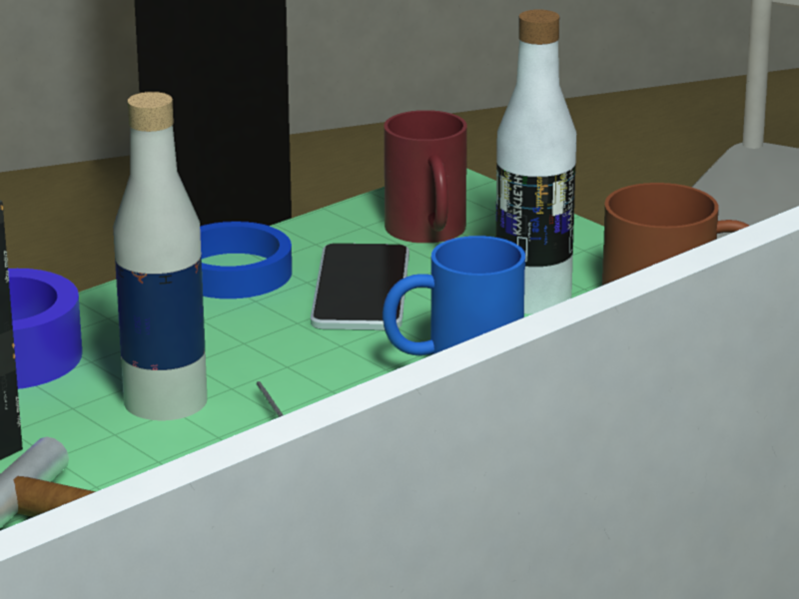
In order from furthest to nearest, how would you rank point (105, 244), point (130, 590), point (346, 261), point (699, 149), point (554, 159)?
point (699, 149) > point (105, 244) > point (346, 261) > point (554, 159) > point (130, 590)

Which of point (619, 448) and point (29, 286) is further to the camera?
point (29, 286)

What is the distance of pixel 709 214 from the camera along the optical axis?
6.176ft

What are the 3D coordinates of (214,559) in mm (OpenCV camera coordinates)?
(-81, 114, 1072)

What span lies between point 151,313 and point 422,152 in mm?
357

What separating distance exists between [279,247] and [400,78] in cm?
275.1

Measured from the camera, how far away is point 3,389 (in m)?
1.660

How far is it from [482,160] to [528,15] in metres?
2.715

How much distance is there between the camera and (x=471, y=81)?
4.724 meters

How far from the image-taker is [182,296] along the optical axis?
1.693m

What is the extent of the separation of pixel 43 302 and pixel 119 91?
106.24 inches

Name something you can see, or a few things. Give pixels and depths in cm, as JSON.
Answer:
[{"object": "mug", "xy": [463, 293], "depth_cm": 173.5}]

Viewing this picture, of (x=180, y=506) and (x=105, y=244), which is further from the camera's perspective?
(x=105, y=244)

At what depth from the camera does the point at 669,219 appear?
191.4cm

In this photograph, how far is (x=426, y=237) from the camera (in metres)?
1.998

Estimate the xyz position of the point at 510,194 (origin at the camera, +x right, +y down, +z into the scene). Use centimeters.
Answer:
(8.4, -8.0, 184.5)

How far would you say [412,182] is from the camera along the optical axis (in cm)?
197.9

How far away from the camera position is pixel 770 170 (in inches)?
129.35
